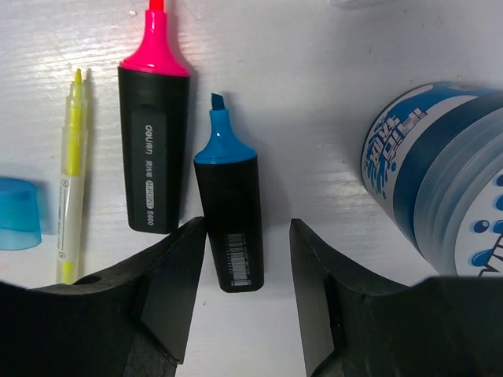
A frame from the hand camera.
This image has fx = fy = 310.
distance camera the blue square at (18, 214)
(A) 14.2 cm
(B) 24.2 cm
A
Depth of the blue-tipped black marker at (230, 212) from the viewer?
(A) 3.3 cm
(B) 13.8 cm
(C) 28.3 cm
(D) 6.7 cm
B
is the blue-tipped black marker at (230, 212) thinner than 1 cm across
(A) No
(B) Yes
A
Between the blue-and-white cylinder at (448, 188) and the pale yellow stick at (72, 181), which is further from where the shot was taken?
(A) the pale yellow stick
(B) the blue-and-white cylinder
A
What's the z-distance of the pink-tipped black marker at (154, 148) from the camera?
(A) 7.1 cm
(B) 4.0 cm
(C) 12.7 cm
C
